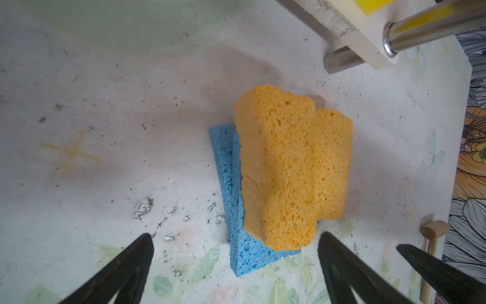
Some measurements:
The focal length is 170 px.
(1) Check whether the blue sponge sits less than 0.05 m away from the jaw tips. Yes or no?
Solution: no
